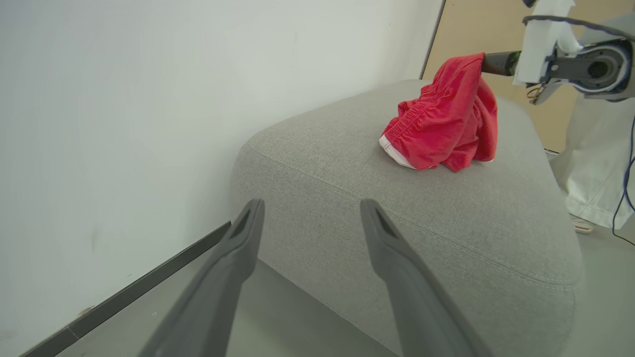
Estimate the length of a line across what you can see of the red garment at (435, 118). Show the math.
Physical span ≈ 14.8 cm
Opposite edges: (382, 132), (496, 104)
Span in the image = sqrt((496 - 382)^2 + (132 - 104)^2) = 117 px
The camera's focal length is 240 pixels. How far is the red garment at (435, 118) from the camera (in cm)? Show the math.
Distance = focal length * physical span / span in the image = 240 * 14.8 / 117 = 30.4 cm
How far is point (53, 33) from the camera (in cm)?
25.6
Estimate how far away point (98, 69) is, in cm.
30.5
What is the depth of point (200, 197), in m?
0.538
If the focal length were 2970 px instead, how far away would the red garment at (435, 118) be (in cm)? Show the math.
Distance = focal length * physical span / span in the image = 2970 * 14.8 / 117 = 375.7 cm
